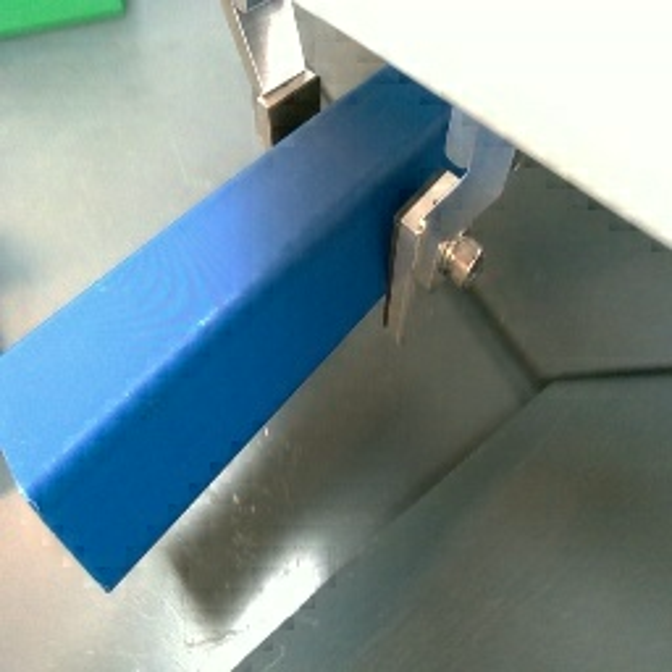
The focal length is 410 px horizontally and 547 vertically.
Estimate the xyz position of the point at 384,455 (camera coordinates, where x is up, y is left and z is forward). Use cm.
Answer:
(-3.8, -2.4, 17.4)

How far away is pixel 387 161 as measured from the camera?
11.2 centimetres

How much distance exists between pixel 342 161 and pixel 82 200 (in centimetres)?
18.7

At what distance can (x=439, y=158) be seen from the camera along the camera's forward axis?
0.13 meters

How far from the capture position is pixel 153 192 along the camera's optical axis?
9.17 inches

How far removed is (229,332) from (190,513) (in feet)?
0.31

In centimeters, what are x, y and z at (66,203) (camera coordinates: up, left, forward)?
(5.6, 14.7, 22.9)

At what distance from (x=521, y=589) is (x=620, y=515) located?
34 mm

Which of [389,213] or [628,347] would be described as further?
[628,347]

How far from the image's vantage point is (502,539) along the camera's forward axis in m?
0.13

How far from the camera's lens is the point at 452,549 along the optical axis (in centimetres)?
13.3

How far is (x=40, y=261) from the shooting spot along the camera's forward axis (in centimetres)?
21.2

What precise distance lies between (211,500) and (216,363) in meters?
0.09

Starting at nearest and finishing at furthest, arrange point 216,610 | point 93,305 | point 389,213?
point 93,305 < point 389,213 < point 216,610

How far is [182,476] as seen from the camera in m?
0.10

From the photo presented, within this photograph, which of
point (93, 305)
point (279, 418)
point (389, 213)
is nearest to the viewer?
point (93, 305)

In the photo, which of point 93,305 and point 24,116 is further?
point 24,116

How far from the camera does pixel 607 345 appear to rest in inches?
6.41

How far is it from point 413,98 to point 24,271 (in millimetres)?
203

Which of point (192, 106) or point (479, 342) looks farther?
point (192, 106)

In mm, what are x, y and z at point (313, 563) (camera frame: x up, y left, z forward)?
(-65, 6, 156)

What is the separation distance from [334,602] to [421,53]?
0.12 meters

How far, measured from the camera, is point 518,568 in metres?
0.12
